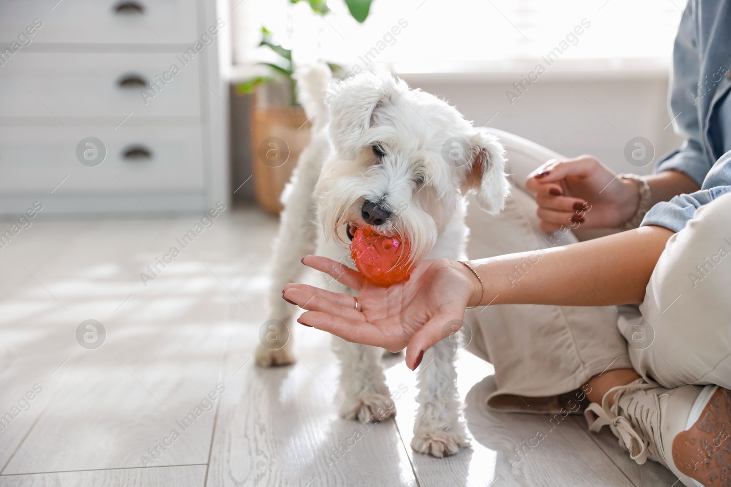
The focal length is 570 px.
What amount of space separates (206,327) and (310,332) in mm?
304

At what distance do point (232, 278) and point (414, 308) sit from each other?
1.37 meters

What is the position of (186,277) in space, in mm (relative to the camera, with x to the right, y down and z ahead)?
(-672, 129, 2135)

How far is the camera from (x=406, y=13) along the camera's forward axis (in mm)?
3377

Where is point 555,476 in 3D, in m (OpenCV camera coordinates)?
(0.33, 0.40, 0.98)

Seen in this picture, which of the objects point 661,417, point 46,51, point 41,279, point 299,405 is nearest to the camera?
point 661,417

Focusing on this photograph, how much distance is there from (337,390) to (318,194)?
18.8 inches

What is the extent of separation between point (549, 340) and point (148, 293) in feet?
4.39

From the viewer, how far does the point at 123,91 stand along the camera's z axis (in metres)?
2.99

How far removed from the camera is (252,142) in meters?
3.41

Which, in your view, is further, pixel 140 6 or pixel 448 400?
pixel 140 6

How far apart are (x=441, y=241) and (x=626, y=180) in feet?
1.80

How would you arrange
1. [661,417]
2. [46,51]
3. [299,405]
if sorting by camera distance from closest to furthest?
1. [661,417]
2. [299,405]
3. [46,51]

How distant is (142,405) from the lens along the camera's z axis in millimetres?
1214

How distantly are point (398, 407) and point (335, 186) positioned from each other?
1.74 ft

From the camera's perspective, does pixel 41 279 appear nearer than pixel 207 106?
Yes

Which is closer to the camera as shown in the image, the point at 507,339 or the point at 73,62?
the point at 507,339

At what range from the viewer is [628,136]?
365 cm

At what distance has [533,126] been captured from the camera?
3557mm

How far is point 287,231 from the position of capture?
145cm

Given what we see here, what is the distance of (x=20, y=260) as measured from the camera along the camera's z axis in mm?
2289

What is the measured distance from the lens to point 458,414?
1085mm

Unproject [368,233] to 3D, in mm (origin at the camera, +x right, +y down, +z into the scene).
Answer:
(5, -16, 943)
